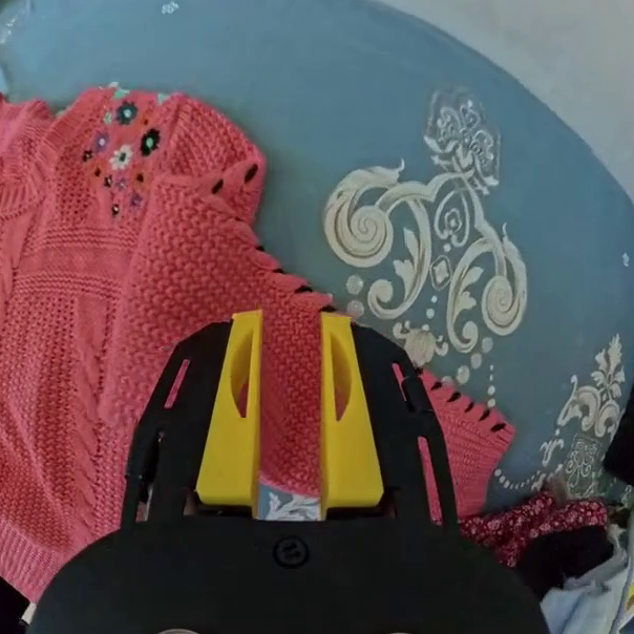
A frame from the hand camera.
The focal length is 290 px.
- How much distance separates the camera from point (x=37, y=257) in inches?
- 6.8 inches
- Estimate the camera's range to point (x=529, y=308). Measure in inches.
- 10.9 inches
- Can you tell me whether point (x=292, y=160) or point (x=520, y=339) is closer to the camera?
- Point (x=292, y=160)
- Where along the depth axis is point (x=254, y=212), counting from the camera in inches?
- 8.6 inches
- Determine whether point (x=54, y=343) is positioned farther from the camera than point (x=442, y=79).
- No
- What distance separates point (x=54, y=343) from point (x=292, y=160) in inches?
- 10.1 inches
